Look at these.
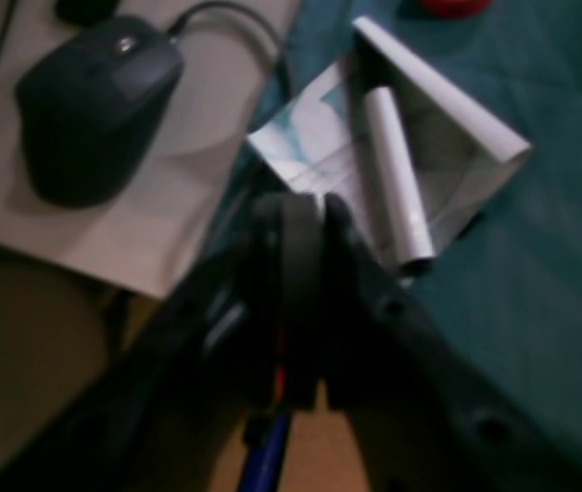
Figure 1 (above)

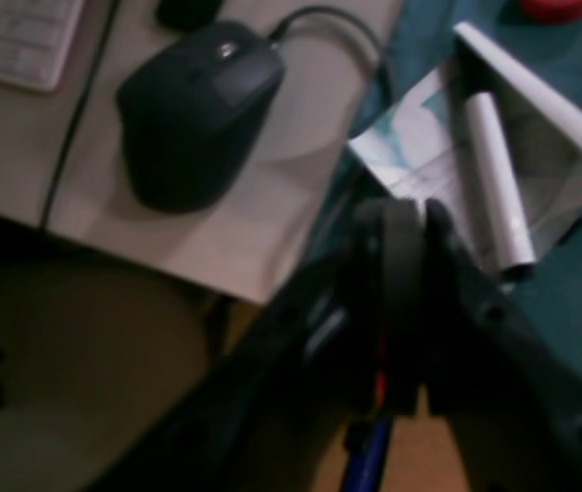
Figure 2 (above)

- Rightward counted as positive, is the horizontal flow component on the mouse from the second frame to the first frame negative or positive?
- negative
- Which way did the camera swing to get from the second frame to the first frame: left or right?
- right
